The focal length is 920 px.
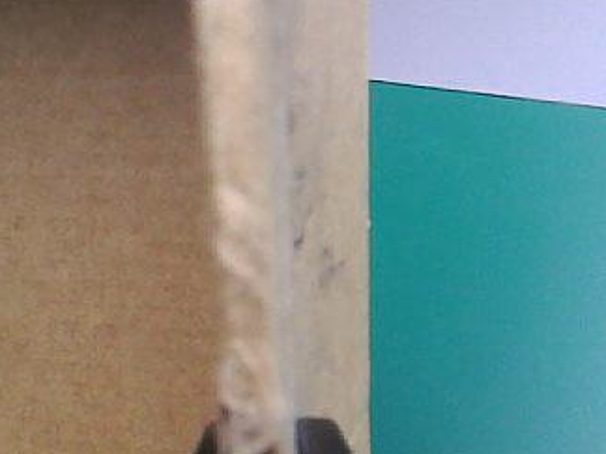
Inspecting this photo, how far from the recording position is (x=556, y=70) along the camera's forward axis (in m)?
0.620

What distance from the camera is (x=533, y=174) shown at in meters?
0.584

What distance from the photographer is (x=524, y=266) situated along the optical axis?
0.551 m

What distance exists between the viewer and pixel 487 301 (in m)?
0.547

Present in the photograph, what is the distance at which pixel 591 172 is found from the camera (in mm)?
569

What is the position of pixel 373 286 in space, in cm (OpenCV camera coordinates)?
(4.4, 3.8, 58.1)

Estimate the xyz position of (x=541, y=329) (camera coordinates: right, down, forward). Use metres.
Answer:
(0.133, 0.058, 0.525)

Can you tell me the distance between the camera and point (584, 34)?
62.7 centimetres

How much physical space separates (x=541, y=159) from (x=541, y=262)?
0.075 meters

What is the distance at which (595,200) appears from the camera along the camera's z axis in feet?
1.831

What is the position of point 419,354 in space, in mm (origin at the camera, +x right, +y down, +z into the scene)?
(68, 75, 544)

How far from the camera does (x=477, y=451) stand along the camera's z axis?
49.9cm

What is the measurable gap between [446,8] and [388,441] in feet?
1.096

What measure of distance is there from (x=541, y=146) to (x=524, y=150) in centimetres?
1.0

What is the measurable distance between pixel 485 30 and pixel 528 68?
51mm

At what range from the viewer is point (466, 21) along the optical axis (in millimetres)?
675

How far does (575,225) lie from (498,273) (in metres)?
0.053

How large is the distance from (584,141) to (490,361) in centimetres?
15.8
